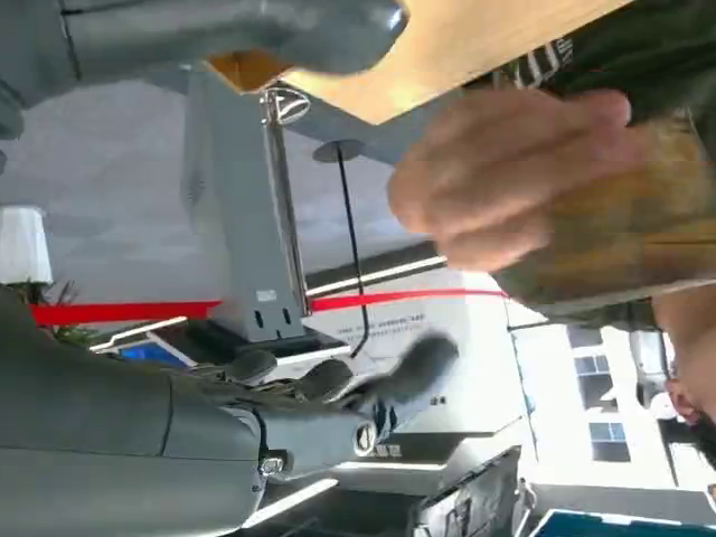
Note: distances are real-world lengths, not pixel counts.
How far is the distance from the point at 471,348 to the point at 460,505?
2.436 m

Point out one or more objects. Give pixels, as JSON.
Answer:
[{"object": "card", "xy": [644, 214]}]

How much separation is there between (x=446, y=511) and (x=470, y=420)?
249.1cm

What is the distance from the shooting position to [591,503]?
4.816 metres

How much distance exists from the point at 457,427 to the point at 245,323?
4355 mm

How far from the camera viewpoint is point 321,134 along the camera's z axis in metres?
2.347

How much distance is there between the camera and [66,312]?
111.9 cm

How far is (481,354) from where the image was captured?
5089mm

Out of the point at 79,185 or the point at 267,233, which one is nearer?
the point at 267,233

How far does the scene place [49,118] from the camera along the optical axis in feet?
5.749

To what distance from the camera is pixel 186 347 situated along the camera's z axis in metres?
1.165

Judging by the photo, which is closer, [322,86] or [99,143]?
[322,86]

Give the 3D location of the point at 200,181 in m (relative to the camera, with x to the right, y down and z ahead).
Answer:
(-0.447, -0.247, 1.341)

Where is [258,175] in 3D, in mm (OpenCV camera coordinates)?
(-295, -277, 1415)

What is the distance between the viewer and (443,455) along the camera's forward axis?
5.151 meters

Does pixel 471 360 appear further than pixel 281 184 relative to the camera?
Yes

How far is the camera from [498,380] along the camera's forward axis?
5.272 meters

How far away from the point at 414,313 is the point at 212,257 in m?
4.247
